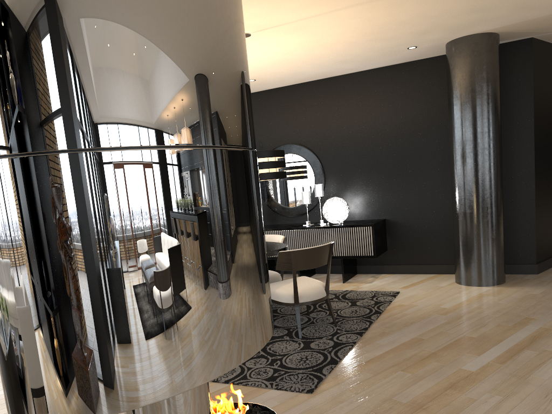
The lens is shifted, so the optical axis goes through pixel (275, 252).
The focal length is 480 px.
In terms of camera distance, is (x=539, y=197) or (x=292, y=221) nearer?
(x=539, y=197)

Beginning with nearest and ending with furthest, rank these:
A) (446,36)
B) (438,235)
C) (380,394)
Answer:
1. (380,394)
2. (446,36)
3. (438,235)

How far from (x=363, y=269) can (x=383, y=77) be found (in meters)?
2.57

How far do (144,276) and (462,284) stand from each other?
5124 mm

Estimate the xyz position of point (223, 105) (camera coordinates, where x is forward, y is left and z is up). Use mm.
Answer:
(1259, 138, 389)

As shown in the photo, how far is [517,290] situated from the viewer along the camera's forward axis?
5.13 metres

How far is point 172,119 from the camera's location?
1.12 meters

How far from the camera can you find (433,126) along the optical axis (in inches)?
236

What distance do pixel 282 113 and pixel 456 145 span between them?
2606 mm

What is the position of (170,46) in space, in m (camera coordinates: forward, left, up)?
(1.10, 0.25, 0.48)

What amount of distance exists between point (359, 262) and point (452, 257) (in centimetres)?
124

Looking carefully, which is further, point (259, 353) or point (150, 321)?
point (259, 353)

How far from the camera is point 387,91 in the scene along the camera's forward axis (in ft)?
20.3

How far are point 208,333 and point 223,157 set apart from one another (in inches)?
18.1

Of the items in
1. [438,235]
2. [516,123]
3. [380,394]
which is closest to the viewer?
[380,394]

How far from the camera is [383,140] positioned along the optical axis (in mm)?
6302

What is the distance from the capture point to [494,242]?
533 centimetres

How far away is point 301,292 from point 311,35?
8.02 ft

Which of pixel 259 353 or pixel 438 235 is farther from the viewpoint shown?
pixel 438 235

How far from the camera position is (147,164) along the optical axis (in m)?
1.08

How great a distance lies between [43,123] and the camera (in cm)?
98

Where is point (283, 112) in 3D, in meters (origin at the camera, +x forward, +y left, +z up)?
(6.86, -0.10, 2.02)

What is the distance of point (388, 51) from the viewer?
5408 millimetres
